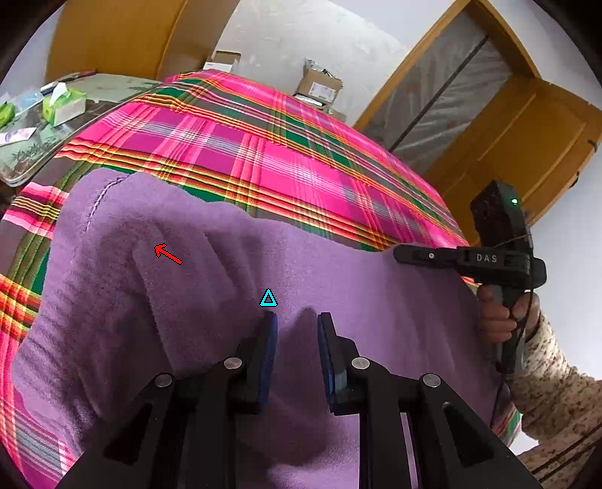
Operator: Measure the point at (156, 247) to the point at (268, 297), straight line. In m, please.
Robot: Straight line: 0.062 metres.
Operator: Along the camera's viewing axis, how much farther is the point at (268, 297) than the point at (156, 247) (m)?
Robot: Approximately 0.035 metres.
